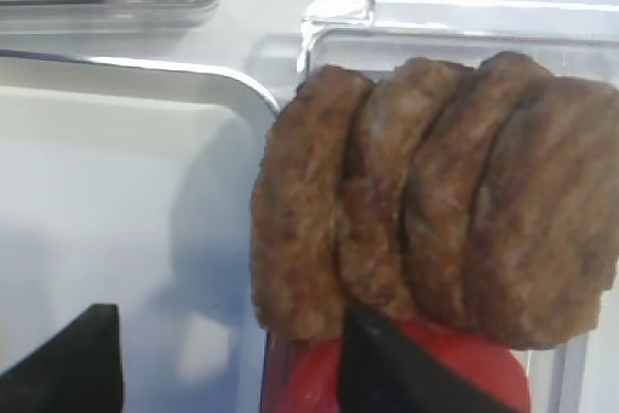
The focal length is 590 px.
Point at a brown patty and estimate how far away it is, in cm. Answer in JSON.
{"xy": [542, 245], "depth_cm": 16.9}
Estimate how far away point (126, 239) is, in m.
0.235
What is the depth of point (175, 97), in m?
0.228
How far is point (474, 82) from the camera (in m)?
0.170
